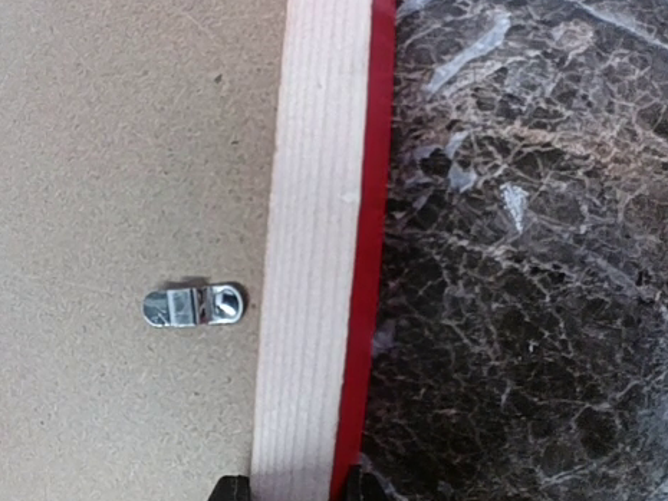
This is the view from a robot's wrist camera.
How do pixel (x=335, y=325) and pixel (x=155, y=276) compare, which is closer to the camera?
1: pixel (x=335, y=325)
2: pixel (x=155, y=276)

1: pixel (x=335, y=325)

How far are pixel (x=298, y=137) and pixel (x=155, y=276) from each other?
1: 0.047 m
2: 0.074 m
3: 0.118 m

1: 0.047 m

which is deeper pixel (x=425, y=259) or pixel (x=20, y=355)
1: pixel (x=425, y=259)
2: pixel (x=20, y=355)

2: pixel (x=20, y=355)

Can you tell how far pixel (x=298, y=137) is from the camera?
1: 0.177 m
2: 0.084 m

2: 0.084 m

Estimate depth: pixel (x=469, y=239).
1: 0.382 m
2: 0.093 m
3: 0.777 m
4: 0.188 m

2: 0.093 m

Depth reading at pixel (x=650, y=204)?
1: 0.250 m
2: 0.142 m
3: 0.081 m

3: 0.081 m

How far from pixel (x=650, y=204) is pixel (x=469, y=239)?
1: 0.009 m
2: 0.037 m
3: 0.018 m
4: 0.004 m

2: 0.037 m

